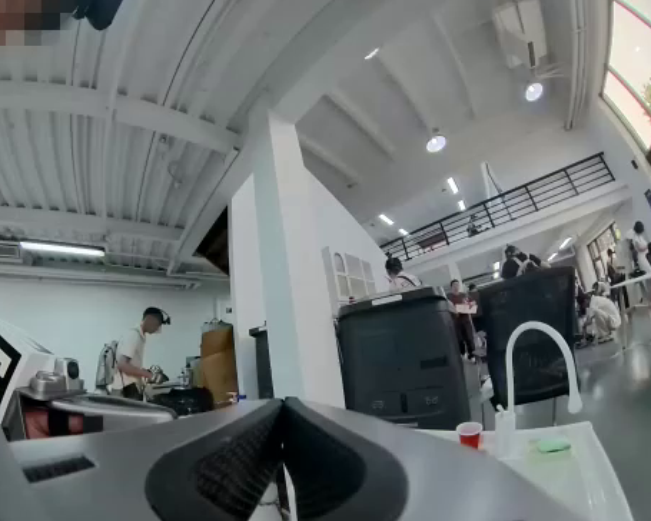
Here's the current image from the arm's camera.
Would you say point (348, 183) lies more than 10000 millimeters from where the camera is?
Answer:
nope
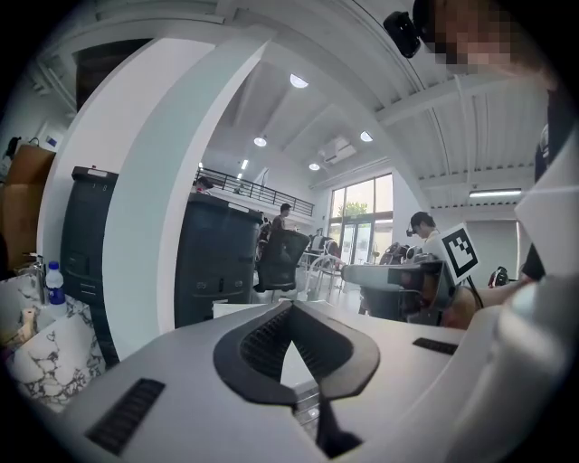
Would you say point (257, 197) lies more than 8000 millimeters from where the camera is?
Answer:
nope
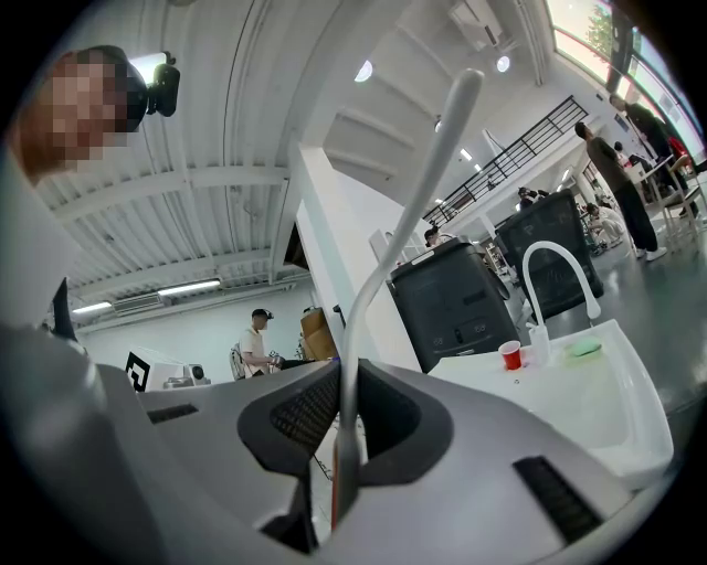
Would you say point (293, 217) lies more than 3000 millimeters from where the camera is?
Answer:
nope
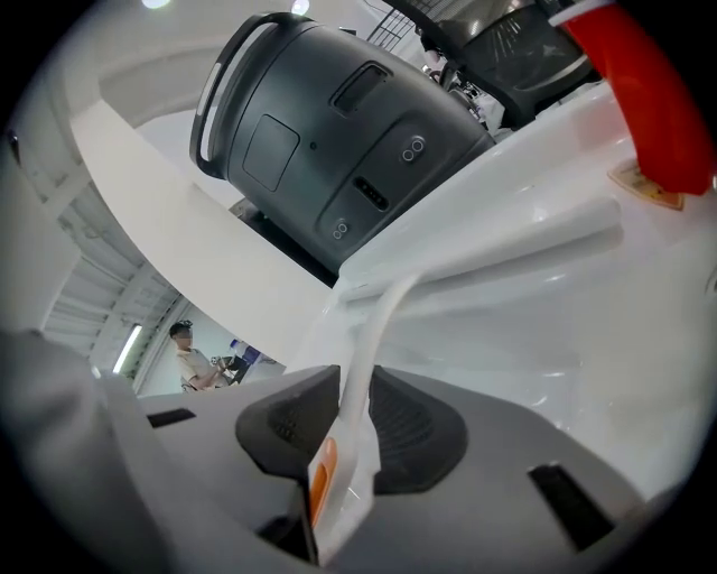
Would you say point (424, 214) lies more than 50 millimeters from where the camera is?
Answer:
yep
